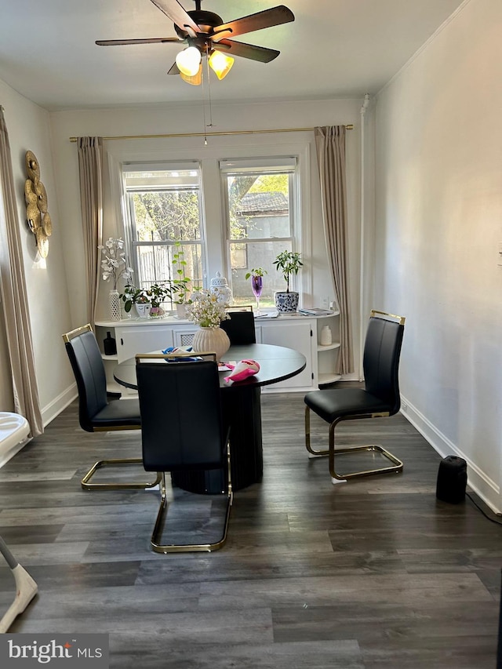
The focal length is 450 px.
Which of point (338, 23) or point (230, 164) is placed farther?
point (230, 164)

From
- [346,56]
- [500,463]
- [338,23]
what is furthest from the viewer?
[346,56]

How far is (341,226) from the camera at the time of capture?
14.5ft

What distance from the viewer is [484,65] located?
2381mm

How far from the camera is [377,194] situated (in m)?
4.39

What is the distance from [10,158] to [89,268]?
1256 millimetres

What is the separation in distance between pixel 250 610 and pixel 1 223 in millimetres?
2984

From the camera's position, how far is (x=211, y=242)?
181 inches

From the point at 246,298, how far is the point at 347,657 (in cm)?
358

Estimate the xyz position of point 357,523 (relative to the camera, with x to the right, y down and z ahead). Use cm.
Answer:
(55, 97, 233)

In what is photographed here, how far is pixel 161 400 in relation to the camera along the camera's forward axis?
209 cm

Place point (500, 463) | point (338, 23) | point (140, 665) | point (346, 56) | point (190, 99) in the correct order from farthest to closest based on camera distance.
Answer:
point (190, 99), point (346, 56), point (338, 23), point (500, 463), point (140, 665)

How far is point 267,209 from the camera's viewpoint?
183 inches

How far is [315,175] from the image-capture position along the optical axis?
14.7 feet

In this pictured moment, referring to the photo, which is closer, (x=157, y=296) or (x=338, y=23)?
(x=338, y=23)

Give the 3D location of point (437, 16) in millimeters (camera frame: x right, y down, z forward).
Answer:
(1122, -1918, 2729)

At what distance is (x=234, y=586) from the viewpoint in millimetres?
1936

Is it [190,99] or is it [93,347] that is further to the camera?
[190,99]

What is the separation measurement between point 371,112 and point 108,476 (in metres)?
3.96

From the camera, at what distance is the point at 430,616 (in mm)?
1745

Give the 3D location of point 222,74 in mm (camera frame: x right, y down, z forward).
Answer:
(-164, -1489, 2590)

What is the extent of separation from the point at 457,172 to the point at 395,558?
7.14 feet

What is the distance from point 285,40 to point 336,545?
306 cm
